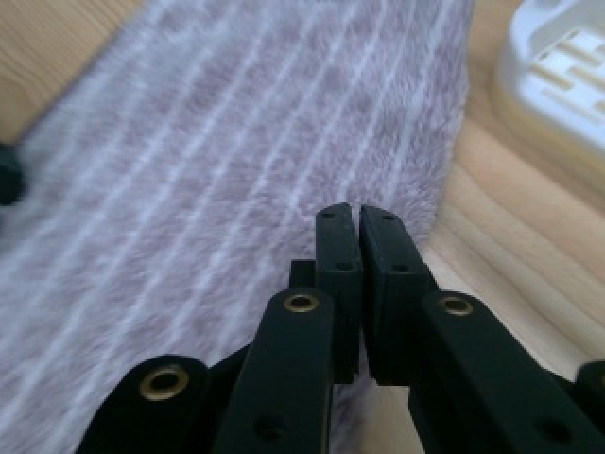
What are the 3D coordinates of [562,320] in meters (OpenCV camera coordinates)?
(0.072, 0.026, 0.110)

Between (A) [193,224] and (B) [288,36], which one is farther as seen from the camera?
(B) [288,36]

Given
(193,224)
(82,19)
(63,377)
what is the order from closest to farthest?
(63,377) → (193,224) → (82,19)

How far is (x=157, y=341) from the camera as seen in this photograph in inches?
3.96

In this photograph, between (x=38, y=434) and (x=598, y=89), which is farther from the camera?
(x=598, y=89)

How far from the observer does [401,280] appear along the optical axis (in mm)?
75

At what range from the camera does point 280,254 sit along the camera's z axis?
0.114 meters

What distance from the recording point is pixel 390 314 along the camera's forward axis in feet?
0.251

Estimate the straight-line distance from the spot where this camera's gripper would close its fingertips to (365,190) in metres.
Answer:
0.020

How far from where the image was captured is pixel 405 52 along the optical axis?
0.511 feet

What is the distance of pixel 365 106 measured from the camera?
0.143 m

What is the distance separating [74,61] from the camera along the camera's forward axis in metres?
0.188

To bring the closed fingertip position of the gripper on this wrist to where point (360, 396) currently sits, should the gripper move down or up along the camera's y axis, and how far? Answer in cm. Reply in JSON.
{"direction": "down", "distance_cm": 3.1}

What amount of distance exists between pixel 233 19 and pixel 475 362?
16.7 cm

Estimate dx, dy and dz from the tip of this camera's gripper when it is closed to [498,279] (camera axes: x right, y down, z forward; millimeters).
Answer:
(43, 9, 5)

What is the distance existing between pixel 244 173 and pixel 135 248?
0.041 m

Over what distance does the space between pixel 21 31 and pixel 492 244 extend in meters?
0.230

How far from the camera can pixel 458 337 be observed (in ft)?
0.205

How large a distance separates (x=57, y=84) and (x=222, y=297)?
0.138 metres

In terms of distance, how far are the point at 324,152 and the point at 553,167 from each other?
0.078 meters

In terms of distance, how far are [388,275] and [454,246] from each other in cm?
5.7

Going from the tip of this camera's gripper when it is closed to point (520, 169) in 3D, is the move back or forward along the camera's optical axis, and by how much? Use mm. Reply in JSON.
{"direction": "forward", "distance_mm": 23}

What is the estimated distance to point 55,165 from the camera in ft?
0.487

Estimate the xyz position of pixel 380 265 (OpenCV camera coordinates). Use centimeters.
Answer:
(1.5, 0.7, 7.8)

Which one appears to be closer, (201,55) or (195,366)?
(195,366)

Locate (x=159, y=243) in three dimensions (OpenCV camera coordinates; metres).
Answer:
(-0.041, 0.005, 0.121)

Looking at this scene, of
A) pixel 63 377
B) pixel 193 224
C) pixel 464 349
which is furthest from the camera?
pixel 193 224
